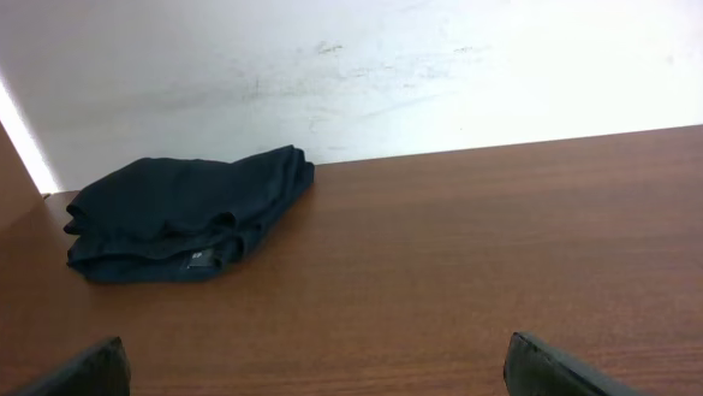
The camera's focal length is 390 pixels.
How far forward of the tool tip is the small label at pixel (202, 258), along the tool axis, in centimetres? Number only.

28.3

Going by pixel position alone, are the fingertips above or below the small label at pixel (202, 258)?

below

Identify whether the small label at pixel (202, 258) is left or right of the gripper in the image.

left

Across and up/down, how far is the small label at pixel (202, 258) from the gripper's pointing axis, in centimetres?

left by 12.5 / down by 14.9

